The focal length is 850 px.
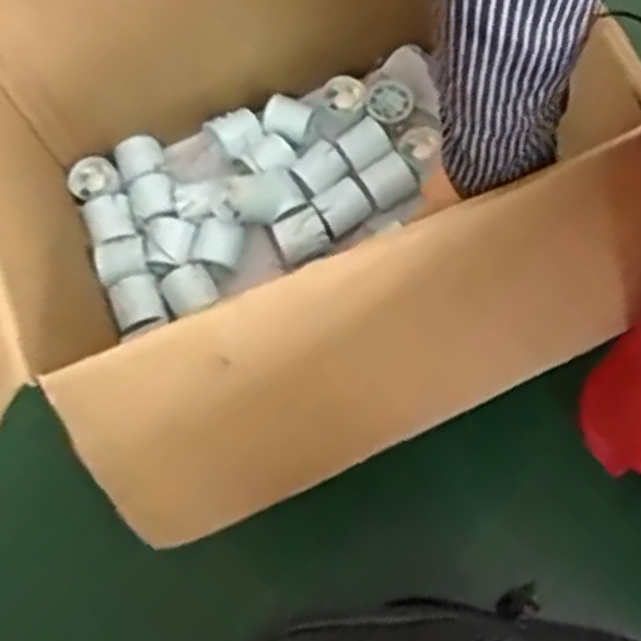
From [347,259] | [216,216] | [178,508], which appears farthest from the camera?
[216,216]

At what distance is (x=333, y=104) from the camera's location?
3.340 ft

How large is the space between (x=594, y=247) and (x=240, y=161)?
523 millimetres

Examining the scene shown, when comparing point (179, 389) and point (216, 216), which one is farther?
point (216, 216)

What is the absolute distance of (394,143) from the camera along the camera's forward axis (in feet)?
3.229

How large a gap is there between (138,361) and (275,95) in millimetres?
507

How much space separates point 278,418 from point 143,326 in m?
0.333

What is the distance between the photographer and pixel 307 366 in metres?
0.634

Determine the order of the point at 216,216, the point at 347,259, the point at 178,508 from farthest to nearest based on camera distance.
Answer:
1. the point at 216,216
2. the point at 178,508
3. the point at 347,259

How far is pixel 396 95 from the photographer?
0.989 meters

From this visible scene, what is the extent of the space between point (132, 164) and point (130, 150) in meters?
0.019

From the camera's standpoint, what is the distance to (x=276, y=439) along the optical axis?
0.665m

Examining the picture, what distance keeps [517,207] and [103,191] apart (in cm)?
56.8

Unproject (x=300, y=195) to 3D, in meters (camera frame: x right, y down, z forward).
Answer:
(-0.023, -0.145, 0.978)

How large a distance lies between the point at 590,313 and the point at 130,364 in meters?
0.339

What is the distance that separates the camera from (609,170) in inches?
24.45

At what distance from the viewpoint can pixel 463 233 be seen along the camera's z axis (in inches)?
24.18

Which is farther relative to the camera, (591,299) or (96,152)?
(96,152)

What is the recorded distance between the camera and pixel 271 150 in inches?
39.62

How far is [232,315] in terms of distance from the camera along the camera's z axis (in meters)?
0.613

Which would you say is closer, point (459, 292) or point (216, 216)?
point (459, 292)

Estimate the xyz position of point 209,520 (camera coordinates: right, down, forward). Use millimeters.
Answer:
(-82, 148, 686)

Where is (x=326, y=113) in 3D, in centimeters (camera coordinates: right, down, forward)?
(0.6, -25.3, 101.6)
